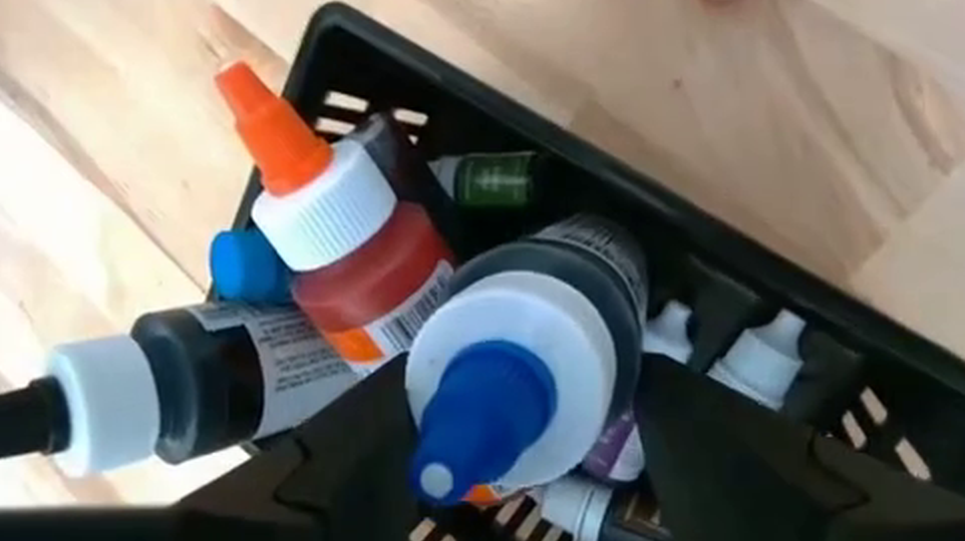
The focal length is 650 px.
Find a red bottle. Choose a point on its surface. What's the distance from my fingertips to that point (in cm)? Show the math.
Where the fingertips would meet: at (534, 387), depth ≈ 11.0 cm
Red bottle: at (360, 245), depth ≈ 12.9 cm
Ahead = object depth − fingertip depth = 12.9 − 11.0 = 1.9 cm
Right of the fingertips ≈ -3.3 cm
Down from the fingertips ≈ -2.5 cm
Total distance = √(ahead² + right² + down²) = √(1.9² + (-3.3)² + (-2.5)²) = 4.6 cm
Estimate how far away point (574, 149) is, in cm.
11.8
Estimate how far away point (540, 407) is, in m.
0.080
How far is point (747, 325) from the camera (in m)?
0.151
